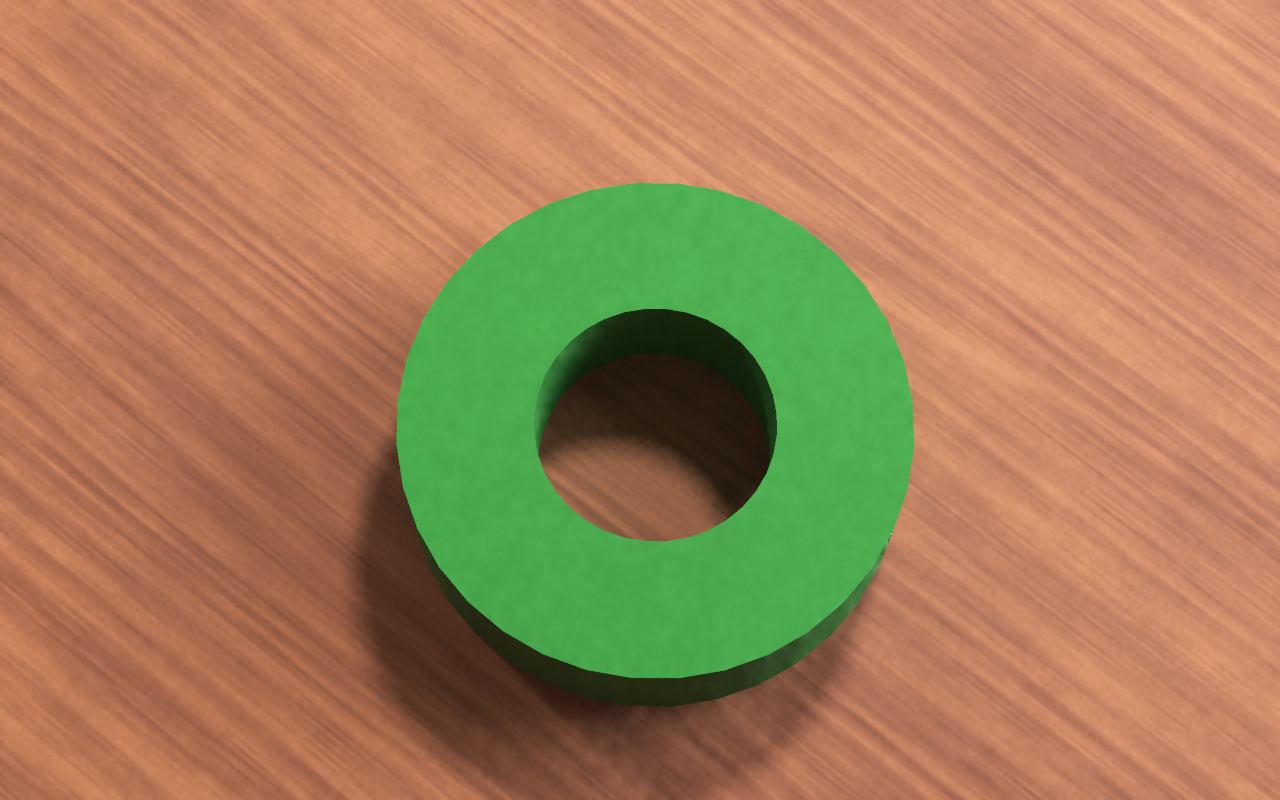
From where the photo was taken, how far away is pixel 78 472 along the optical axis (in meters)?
0.37

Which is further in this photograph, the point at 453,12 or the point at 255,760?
the point at 453,12

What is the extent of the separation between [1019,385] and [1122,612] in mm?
35

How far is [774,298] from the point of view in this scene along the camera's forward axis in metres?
0.35

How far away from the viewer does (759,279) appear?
35.5 cm

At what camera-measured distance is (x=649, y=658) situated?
0.34m

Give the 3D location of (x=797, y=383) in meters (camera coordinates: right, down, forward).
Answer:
(0.021, -0.002, 0.351)

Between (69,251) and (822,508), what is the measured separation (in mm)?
114

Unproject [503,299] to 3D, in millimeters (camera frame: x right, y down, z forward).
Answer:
(-18, -13, 354)

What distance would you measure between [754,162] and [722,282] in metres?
0.03

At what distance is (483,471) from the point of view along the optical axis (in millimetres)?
347

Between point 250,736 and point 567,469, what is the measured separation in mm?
56

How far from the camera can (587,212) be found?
35.7cm

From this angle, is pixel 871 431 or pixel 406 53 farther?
pixel 406 53

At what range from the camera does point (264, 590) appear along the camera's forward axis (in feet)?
1.19

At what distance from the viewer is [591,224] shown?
357 mm

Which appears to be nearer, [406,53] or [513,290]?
[513,290]

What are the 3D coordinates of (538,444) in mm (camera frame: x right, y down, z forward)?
(-14, 6, 365)

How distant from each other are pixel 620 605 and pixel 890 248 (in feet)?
0.23

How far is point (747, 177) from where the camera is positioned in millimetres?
380

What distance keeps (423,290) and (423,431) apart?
33 millimetres
